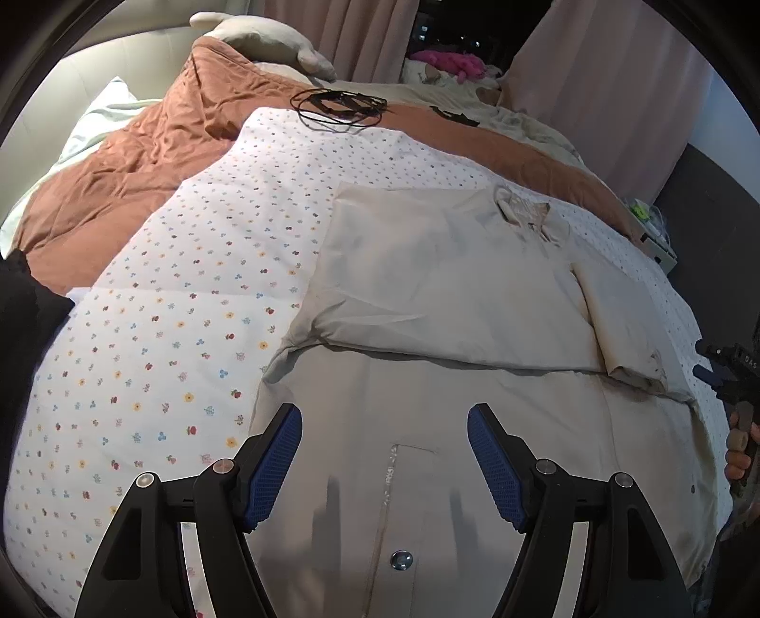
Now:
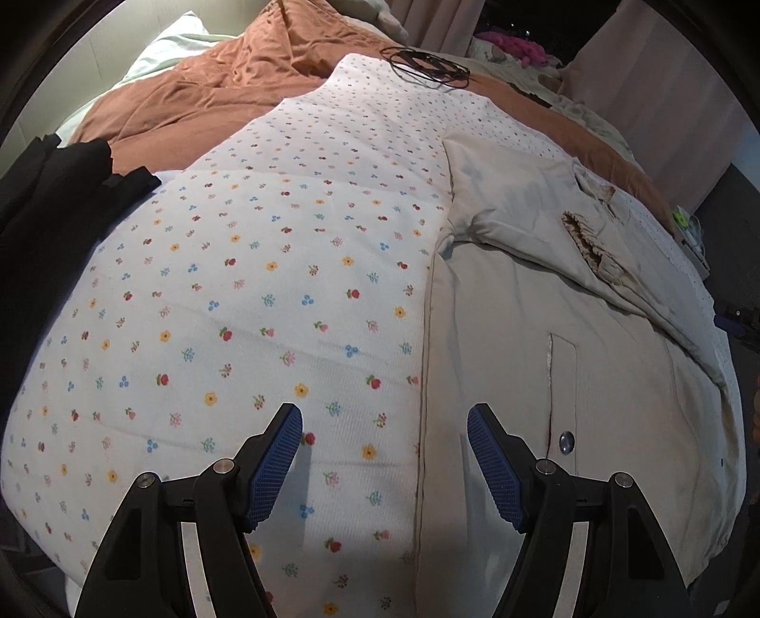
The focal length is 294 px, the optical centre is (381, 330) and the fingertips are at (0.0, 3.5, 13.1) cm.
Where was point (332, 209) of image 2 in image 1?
[189, 332]
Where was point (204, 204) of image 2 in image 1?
[100, 332]
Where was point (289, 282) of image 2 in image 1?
[149, 420]
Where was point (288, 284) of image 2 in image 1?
[149, 423]
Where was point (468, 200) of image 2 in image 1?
[314, 297]
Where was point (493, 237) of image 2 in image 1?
[337, 339]
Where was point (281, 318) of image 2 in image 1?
[145, 452]
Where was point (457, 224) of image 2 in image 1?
[296, 332]
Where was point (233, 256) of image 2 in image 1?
[115, 394]
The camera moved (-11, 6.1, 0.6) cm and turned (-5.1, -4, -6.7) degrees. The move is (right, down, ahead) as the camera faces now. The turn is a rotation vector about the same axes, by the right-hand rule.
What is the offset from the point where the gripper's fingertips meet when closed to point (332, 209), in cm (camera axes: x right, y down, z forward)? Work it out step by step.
Match in image 1: (189, 332)
Lens distortion: too large to triangulate
Depth by eye ≈ 21.7 cm
Right of the camera ≈ -3.9 cm
Down from the camera ≈ -9.7 cm
From the fingertips = (right, down, depth) - fingertips = (-3.9, -9.7, 21.7) - (0.0, 3.5, 13.1) = (-3.9, -13.2, 8.6) cm
Between the fingers? no
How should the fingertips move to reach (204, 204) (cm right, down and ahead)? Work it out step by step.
Match in image 1: (100, 332)
Lens distortion: too large to triangulate
Depth by eye ≈ 19.7 cm
Right of the camera ≈ -14.9 cm
Down from the camera ≈ -10.7 cm
From the fingertips = (right, down, depth) - fingertips = (-14.9, -10.7, 19.7) - (0.0, 3.5, 13.1) = (-14.9, -14.2, 6.6) cm
Between the fingers? no
